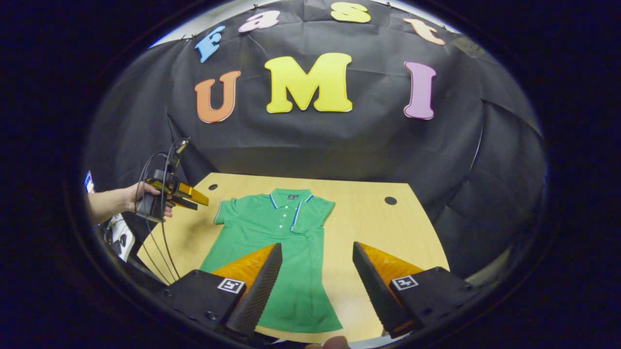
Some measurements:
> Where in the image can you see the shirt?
<294, 266>
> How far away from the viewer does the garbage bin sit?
I can't find the garbage bin in this picture.
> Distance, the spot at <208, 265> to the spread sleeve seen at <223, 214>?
25.4 centimetres
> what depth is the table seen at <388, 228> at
44.8 centimetres
